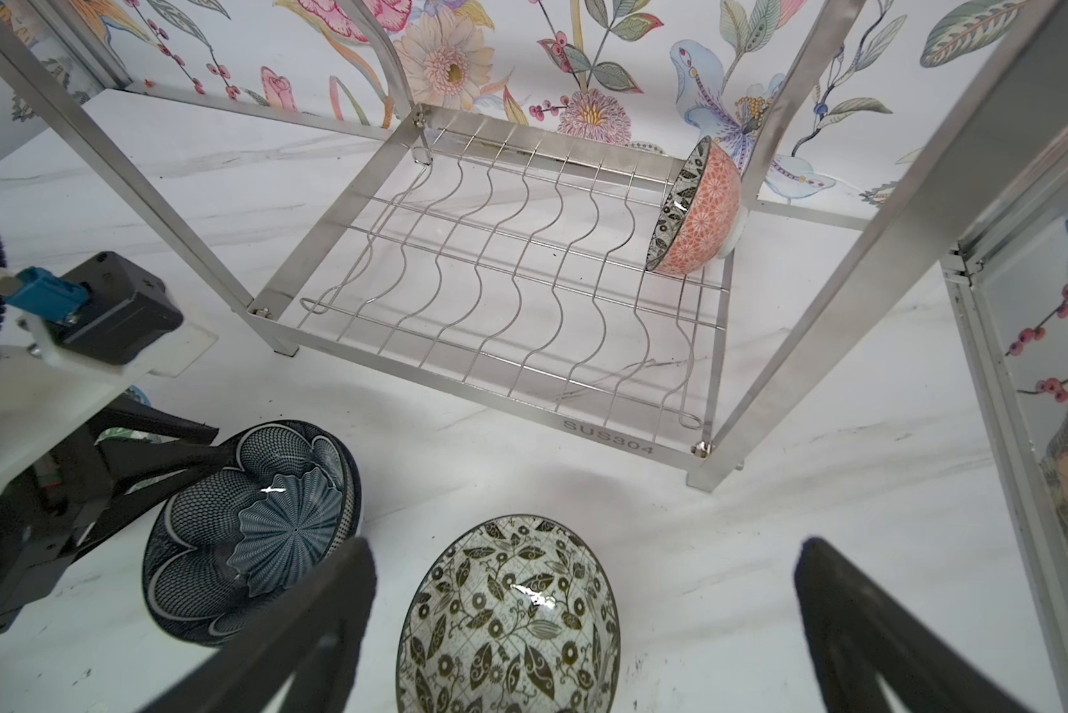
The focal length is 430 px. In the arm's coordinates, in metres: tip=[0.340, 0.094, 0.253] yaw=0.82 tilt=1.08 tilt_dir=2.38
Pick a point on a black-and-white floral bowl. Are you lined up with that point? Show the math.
Black-and-white floral bowl: pixel (508, 624)
Spot straight below the gripper: (571, 611)
Offset right in the picture ≈ -0.038 m
Offset up in the picture ≈ -0.006 m
Picture right, in the arm's axes = (cos(yaw), sin(yaw)) = (cos(0.82), sin(0.82)) = (0.682, 0.731)
Picture up, in the arm's axes = (-sin(yaw), cos(yaw)) = (-0.731, 0.682)
Move = offset right * picture right + offset up * picture up = -0.038 * (0.682, 0.731) + (-0.006) * (-0.731, 0.682) = (-0.022, -0.032) m
Target = tip + move = (0.340, 0.094) + (-0.022, -0.032) = (0.318, 0.062) m
Length of the move = sqrt((-0.022)^2 + (-0.032)^2) = 0.039 m
Lined up (within 0.02 m)? 0.039 >= 0.02, so no
